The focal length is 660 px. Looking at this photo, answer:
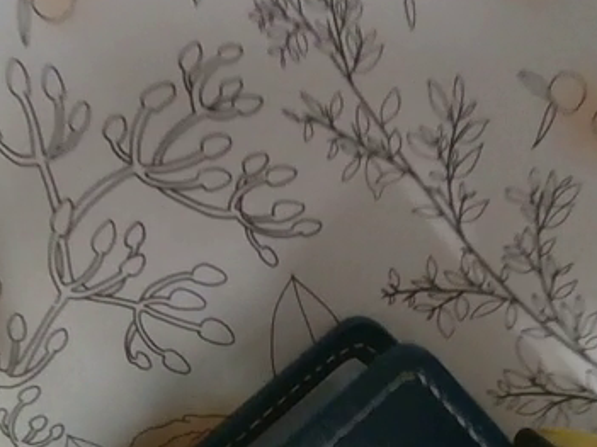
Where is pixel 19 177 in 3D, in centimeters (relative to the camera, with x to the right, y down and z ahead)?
(-4.4, -0.7, 10.0)

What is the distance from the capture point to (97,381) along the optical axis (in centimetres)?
10.7

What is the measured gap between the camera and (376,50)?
0.103 meters

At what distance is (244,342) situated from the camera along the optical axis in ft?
0.357

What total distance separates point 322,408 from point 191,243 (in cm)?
3.2

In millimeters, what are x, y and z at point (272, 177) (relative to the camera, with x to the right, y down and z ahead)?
(-4, -7, 104)

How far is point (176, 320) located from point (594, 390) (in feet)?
0.236

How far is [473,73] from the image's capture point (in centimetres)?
10.5

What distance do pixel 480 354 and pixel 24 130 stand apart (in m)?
0.082

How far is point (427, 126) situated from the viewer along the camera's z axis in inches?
4.17

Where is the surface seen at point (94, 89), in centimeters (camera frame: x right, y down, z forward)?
(-3.1, -2.1, 9.9)

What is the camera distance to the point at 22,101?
0.098 meters

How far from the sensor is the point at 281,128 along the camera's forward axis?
103 mm

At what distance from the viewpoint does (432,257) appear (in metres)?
0.110

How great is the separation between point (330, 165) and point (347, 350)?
0.098 feet

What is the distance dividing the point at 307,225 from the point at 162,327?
0.029m

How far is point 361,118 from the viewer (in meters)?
0.104
